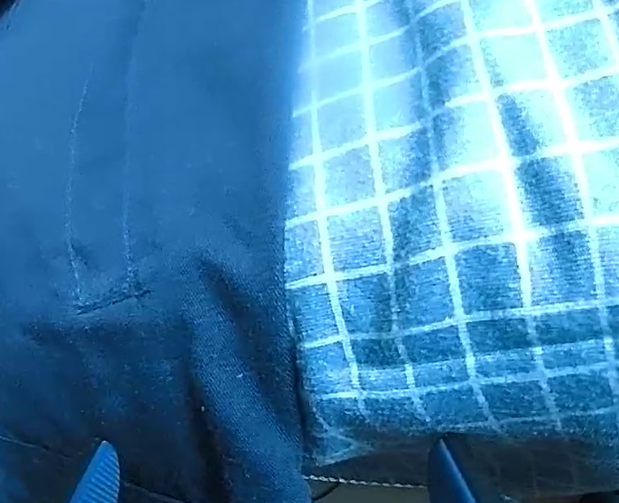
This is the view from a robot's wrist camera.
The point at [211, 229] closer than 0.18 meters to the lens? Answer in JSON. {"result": true}
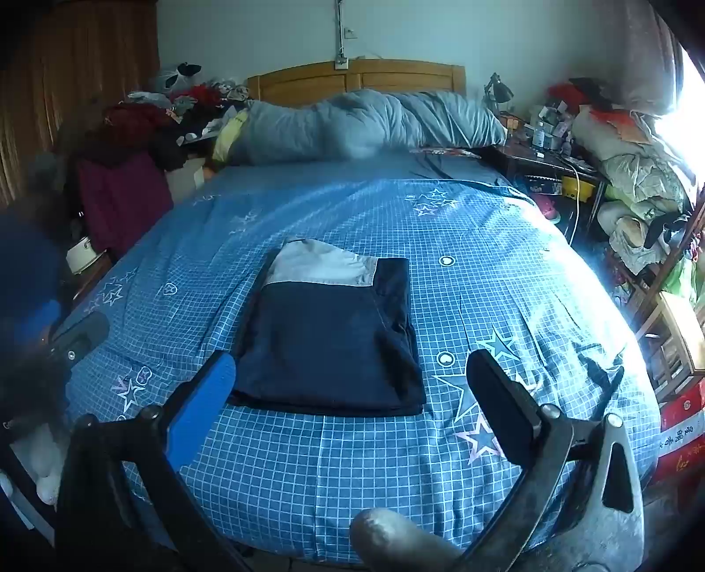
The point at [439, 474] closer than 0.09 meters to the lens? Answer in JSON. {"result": false}
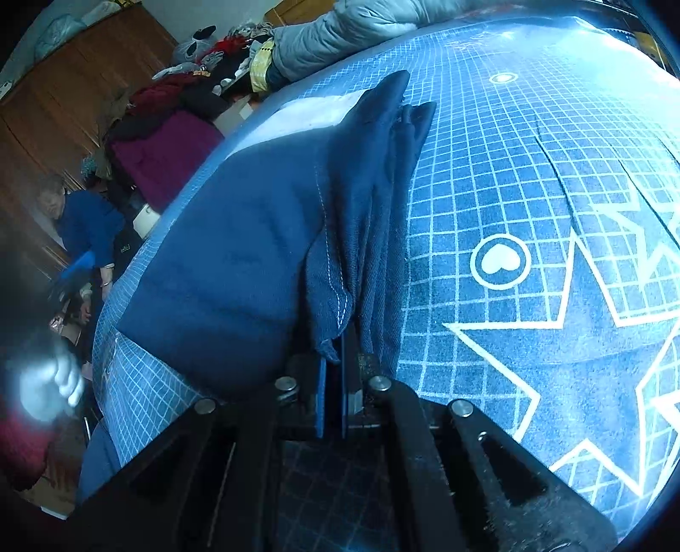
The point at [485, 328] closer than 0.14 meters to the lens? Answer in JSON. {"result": true}
